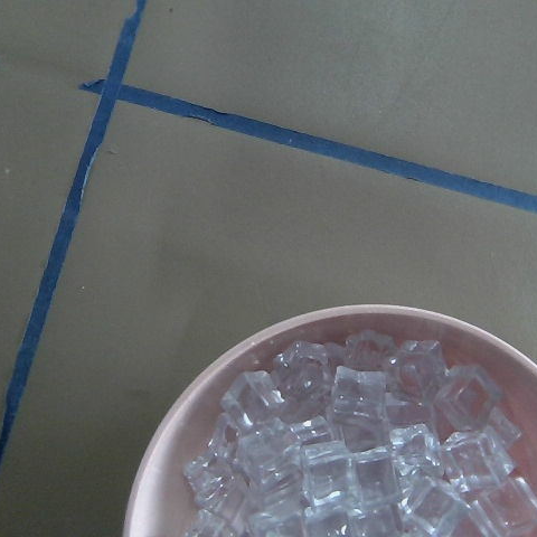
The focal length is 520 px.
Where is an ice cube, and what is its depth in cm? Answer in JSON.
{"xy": [465, 399], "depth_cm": 24.9}
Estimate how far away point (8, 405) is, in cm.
30.6
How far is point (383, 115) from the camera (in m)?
0.316
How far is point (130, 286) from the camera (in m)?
0.310
